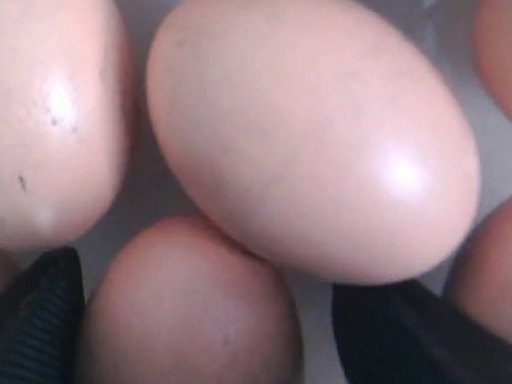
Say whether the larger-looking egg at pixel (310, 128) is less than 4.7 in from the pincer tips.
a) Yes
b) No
a
